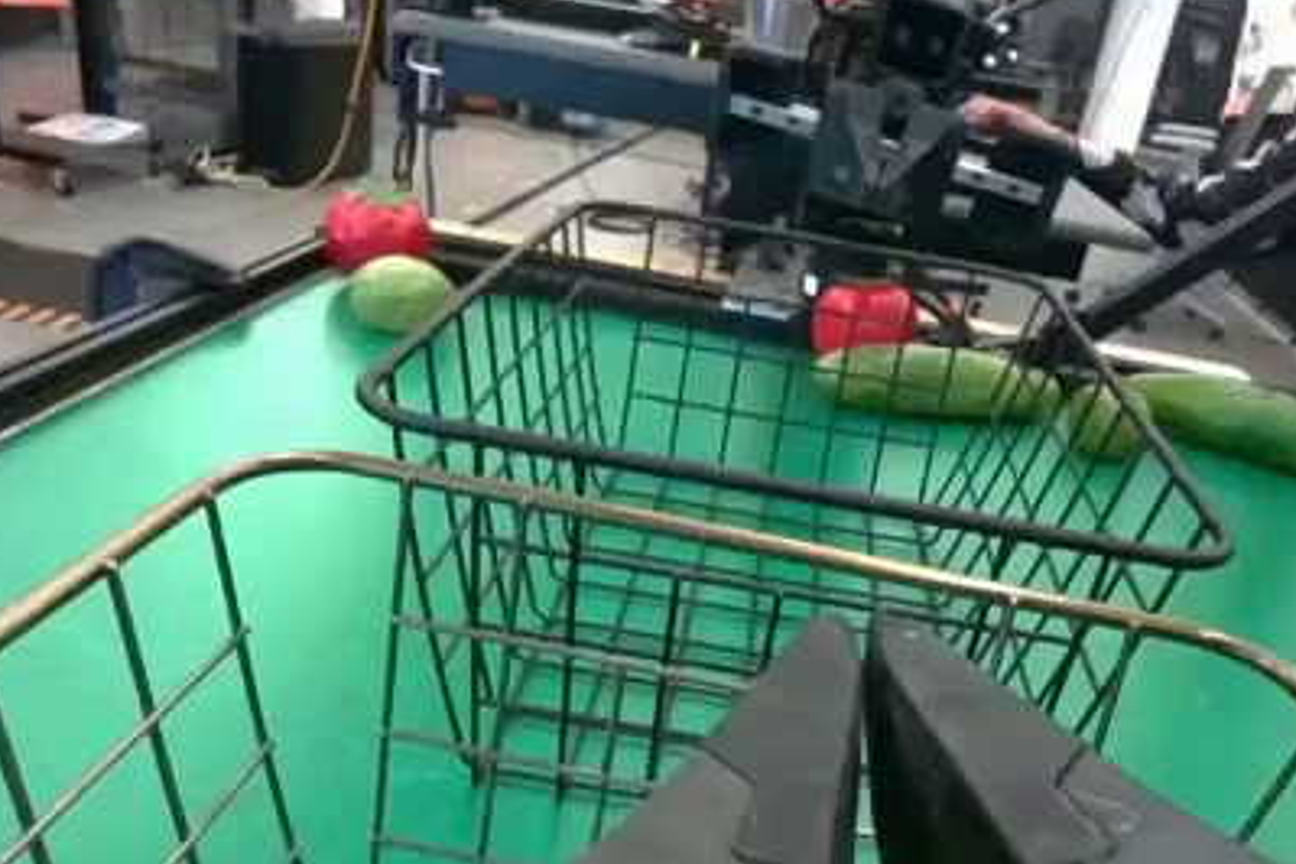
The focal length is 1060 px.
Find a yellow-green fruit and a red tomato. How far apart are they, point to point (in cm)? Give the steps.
Yellow-green fruit: pixel (401, 287), depth ≈ 62.4 cm
Red tomato: pixel (875, 316), depth ≈ 64.8 cm
Offset across the image ≈ 28.4 cm
Depth offset = 64.8 - 62.4 = 2.4 cm
Distance = √(offset across the image² + depth offset²) = √(28.4² + 2.4²) = 28.5 cm
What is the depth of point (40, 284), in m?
2.740
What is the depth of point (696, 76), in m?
1.033
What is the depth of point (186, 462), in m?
0.458
